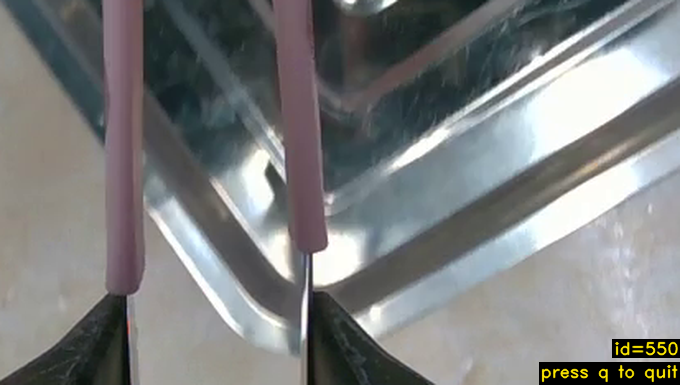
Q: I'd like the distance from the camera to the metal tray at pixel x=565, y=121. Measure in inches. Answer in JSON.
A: {"result_in": 8.7}
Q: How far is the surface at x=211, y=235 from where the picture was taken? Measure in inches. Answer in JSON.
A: {"result_in": 9.0}
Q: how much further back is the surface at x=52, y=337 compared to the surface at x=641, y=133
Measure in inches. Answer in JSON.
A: {"result_in": 1.4}
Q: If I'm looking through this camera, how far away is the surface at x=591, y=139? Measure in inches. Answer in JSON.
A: {"result_in": 8.6}
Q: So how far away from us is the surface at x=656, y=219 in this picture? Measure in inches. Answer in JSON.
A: {"result_in": 8.9}
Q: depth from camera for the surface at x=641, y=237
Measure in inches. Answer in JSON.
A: {"result_in": 8.9}
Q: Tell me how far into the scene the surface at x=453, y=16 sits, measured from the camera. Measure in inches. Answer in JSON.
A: {"result_in": 8.5}
